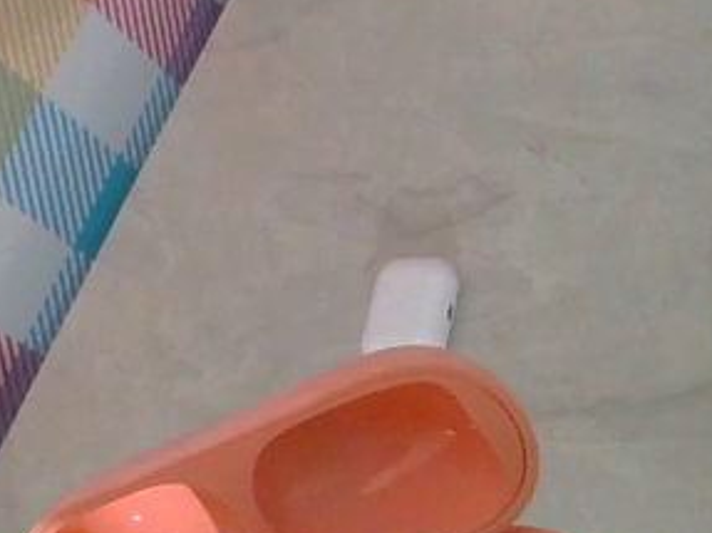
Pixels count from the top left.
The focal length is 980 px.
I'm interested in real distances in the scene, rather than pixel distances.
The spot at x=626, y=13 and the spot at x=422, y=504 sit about 474 mm from each other.
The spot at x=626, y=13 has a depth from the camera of 532 mm.
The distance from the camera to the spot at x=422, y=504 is 105 mm.
